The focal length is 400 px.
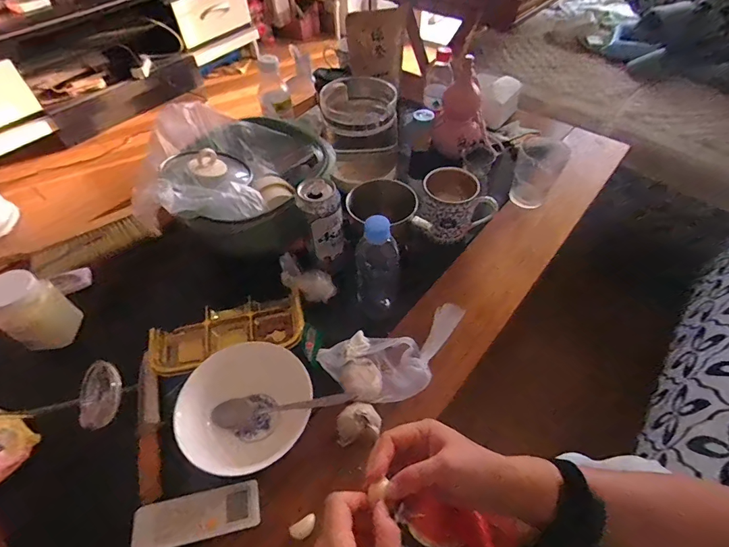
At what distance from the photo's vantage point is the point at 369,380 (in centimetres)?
51.9

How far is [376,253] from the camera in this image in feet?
1.757

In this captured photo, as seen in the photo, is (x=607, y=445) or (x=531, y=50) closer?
(x=607, y=445)

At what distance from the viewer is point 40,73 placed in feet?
4.942

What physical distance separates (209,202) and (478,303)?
0.557 meters

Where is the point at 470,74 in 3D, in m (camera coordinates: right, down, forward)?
(0.210, -0.393, 0.783)

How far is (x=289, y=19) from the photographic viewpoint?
2.267 meters

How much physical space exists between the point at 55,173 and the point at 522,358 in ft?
6.043

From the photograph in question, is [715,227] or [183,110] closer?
[183,110]

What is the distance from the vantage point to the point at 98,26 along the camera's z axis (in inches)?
62.52

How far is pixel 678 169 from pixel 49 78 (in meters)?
2.083

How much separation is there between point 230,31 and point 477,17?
1.456 metres

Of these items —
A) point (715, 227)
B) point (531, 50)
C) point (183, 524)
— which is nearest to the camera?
point (183, 524)

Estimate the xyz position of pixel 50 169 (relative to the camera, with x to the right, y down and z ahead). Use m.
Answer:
(-1.253, -0.413, 1.580)

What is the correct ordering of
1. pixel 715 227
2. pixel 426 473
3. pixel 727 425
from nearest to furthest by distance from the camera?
pixel 426 473, pixel 727 425, pixel 715 227

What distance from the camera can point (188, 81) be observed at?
1.921m

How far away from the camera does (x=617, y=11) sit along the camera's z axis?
122.4 cm

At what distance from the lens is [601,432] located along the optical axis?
0.883 meters

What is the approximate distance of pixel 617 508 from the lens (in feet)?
1.308

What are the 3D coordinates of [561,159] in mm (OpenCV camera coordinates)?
(365, -211, 735)

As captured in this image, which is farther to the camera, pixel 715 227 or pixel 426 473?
pixel 715 227

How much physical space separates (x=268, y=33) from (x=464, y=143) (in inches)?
76.32

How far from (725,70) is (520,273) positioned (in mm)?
779
